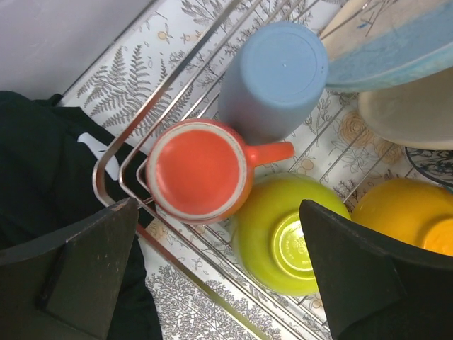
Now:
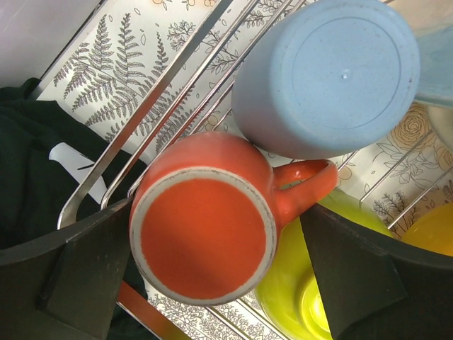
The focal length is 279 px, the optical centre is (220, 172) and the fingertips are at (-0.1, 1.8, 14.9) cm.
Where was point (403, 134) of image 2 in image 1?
[349, 134]
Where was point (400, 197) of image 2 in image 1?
[352, 183]
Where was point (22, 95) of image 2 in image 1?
[50, 105]
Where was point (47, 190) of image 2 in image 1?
[75, 163]
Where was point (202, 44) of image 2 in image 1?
[194, 67]
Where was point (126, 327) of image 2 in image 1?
[127, 298]
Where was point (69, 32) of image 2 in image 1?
[89, 61]
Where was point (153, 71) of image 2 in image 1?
[156, 86]
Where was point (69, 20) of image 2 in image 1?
[91, 51]
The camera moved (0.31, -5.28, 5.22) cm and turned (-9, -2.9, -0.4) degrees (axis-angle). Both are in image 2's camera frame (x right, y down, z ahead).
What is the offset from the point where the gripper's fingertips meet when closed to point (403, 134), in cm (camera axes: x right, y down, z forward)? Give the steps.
Same point in image 1: (349, 134)
Lens distortion: small
Without the rotation = (349, 134) rotated by (9, 2.9, 0.4) degrees = (372, 87)
Disparity in y = 87 - 134 = -47 px
Pixels from centre = 87 - 172 = -85 px
Depth = (focal length * move down - pixels from centre * move ahead) / disparity = (279 * (-5.28) - (-85) * 5.22) / (-47) = (-1473.12 - (-443.7)) / (-47) = -1029.42 / (-47) = 21.9 cm
Right of the camera: about 14.5 cm
Down from the camera: about -3.1 cm
Offset = (right, down, depth) - fingertips = (14.5, -3.1, 21.9) - (-0.1, 1.8, 14.9) = (14.6, -4.9, 7.0) cm
Between the fingers? no
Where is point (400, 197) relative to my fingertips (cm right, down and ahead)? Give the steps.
Same point in image 1: (352, 183)
Lens distortion: small
Without the rotation = (352, 183) rotated by (9, 2.9, 0.4) degrees = (371, 140)
Disparity in y = 140 - 197 = -57 px
Pixels from centre = 140 - 172 = -32 px
Depth = (focal length * move down - pixels from centre * move ahead) / disparity = (279 * (-5.28) - (-32) * 5.22) / (-57) = (-1473.12 - (-167.04)) / (-57) = -1306.08 / (-57) = 22.9 cm
Right of the camera: about 15.0 cm
Down from the camera: about 2.0 cm
Offset = (right, down, depth) - fingertips = (15.0, 2.0, 22.9) - (-0.1, 1.8, 14.9) = (15.1, 0.2, 8.0) cm
Between the fingers? no
